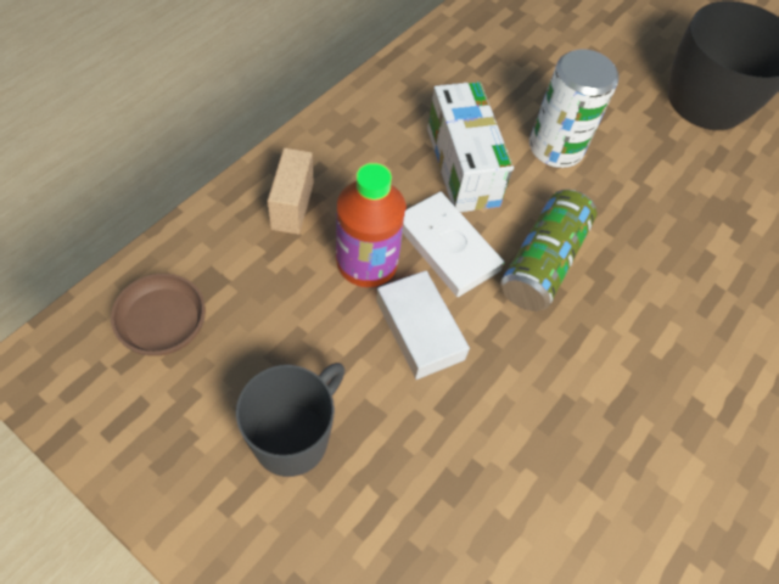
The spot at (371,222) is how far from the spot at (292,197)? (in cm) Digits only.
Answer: 11.4
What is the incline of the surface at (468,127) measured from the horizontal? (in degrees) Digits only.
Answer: 0
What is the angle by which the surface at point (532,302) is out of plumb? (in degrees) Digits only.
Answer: 0
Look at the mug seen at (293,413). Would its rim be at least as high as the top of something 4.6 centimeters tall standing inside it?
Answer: Yes
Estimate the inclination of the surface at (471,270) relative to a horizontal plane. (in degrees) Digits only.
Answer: 0
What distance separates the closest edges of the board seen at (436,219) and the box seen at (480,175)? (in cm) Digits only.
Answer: 0.5
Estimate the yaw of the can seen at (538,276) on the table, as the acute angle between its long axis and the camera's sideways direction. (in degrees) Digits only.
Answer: 60
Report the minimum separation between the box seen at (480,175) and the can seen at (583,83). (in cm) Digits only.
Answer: 6.0
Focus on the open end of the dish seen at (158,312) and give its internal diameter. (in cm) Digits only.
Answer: 8.1
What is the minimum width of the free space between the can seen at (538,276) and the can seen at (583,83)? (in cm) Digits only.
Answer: 6.2
